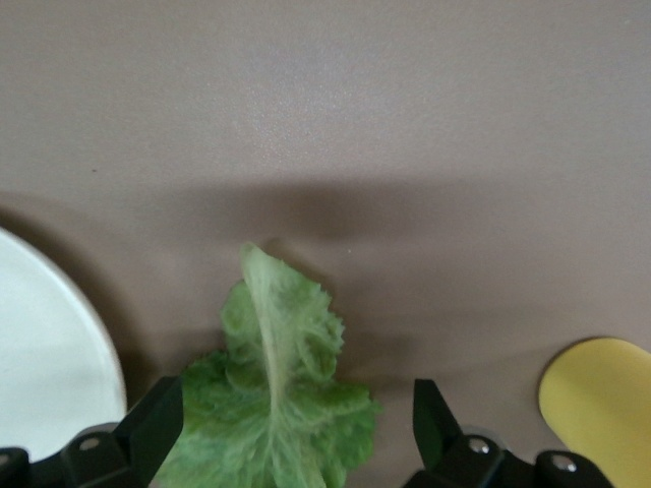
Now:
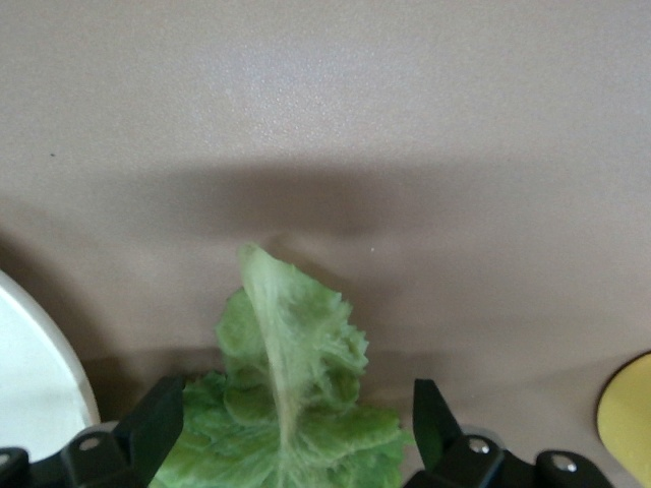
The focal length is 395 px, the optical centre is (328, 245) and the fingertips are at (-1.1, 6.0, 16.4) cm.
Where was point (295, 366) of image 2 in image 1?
[283, 343]
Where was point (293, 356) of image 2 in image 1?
[282, 334]
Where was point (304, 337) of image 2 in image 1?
[291, 318]
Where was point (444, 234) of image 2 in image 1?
[414, 239]
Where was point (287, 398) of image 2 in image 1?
[276, 369]
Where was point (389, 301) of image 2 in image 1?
[363, 293]
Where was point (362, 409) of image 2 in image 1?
[340, 384]
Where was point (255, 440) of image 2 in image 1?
[250, 408]
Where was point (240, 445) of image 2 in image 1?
[238, 412]
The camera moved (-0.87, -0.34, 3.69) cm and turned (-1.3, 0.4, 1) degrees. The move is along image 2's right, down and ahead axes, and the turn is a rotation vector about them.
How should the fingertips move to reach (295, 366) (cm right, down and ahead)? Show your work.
In image 1: (283, 343)
Lens distortion: small
With the camera's turn undone = (283, 343) rotated by (1.3, -0.4, -1) degrees = (282, 334)
Disparity in y = 334 - 366 = -32 px
Pixels from centre = 334 - 245 = 89 px
Depth = (focal length * move down - pixels from centre * move ahead) / disparity = (395 * (-0.34) - 89 * 3.69) / (-32) = (-134.3 - 328.41) / (-32) = -462.71 / (-32) = 14.5 cm
Right of the camera = (x - centre x) * depth / focal length = (295 - 328) * 14.5 / 395 = -1.2 cm
Down from the camera = (y - centre y) * depth / focal length = (366 - 245) * 14.5 / 395 = 4.4 cm
From the fingertips = (right, down, depth) - fingertips = (-1.2, 4.4, 14.5) - (-1.1, 6.0, 16.4) = (-0.1, -1.6, -1.9) cm
Between the fingers? maybe
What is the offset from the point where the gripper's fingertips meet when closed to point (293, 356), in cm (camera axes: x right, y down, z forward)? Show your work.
In image 1: (282, 334)
Lens distortion: small
With the camera's turn undone = (282, 334) rotated by (1.3, -0.4, -1) degrees = (281, 326)
Disparity in y = 326 - 356 = -30 px
Pixels from centre = 326 - 245 = 81 px
Depth = (focal length * move down - pixels from centre * move ahead) / disparity = (395 * (-0.34) - 81 * 3.69) / (-30) = (-134.3 - 298.89) / (-30) = -433.19 / (-30) = 14.4 cm
Right of the camera = (x - centre x) * depth / focal length = (293 - 328) * 14.4 / 395 = -1.3 cm
Down from the camera = (y - centre y) * depth / focal length = (356 - 245) * 14.4 / 395 = 4.0 cm
From the fingertips = (right, down, depth) - fingertips = (-1.3, 4.0, 14.4) - (-1.1, 6.0, 16.4) = (-0.2, -2.0, -2.0) cm
Between the fingers? no
